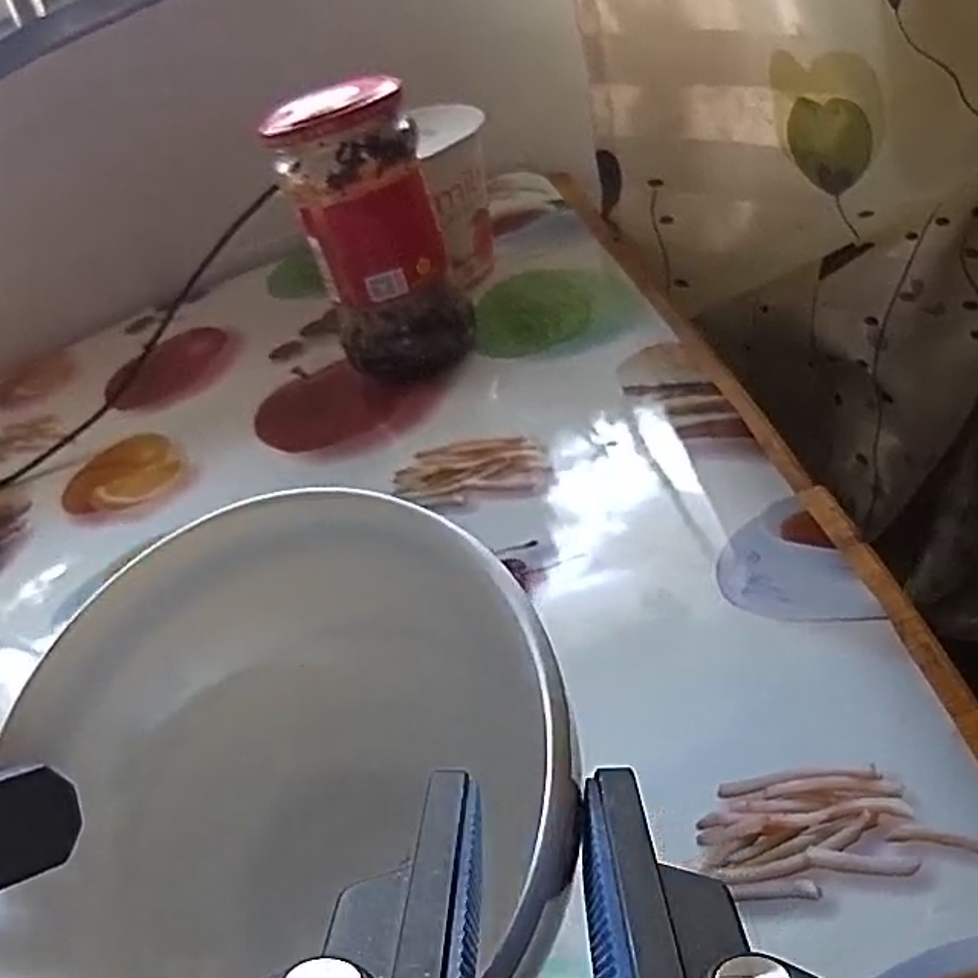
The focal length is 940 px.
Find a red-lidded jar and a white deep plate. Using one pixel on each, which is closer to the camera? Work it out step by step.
Red-lidded jar: pixel (344, 147), depth: about 36.0 cm
White deep plate: pixel (251, 705), depth: about 16.2 cm
Comparison: 16.2 < 36.0
Answer: white deep plate
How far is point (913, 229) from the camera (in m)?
0.43
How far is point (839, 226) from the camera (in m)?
0.44
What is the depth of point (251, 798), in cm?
15.8
